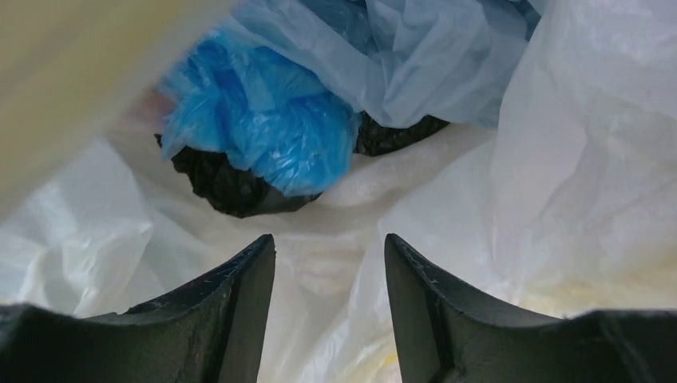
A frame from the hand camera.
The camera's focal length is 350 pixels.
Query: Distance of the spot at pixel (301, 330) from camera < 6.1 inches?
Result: no
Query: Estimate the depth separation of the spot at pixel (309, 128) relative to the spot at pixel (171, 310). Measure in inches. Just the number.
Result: 4
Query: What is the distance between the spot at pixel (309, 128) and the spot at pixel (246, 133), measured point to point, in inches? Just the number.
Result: 1
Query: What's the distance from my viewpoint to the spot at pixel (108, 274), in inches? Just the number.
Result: 5
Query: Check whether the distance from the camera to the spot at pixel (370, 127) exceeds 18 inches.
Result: no
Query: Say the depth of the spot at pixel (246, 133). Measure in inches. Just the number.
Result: 6
